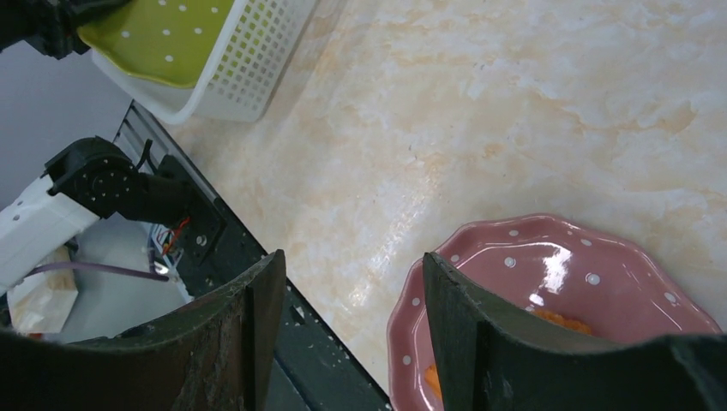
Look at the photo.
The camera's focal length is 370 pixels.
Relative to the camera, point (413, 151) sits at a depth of 328 mm.
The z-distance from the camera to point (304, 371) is 349 mm.
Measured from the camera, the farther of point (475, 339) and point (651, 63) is point (651, 63).
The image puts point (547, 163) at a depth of 263 mm.
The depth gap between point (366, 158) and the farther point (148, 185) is 91 mm.
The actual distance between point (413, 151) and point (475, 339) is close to 258 mm.
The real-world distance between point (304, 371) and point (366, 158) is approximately 210 mm.
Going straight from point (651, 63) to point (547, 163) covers 87 mm.
